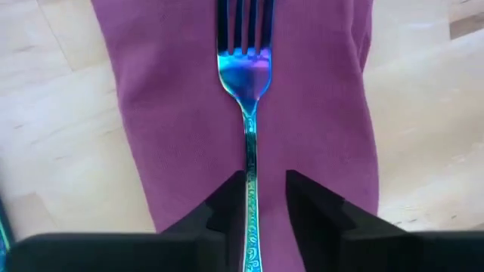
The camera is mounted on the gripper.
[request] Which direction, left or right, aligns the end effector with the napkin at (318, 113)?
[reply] Right
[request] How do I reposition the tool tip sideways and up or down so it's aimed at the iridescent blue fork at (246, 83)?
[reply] Left 0.9 centimetres, then up 4.1 centimetres
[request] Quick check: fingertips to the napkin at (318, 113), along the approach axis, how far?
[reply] Approx. 2.3 centimetres
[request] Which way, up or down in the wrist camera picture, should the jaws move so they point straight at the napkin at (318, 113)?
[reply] Up
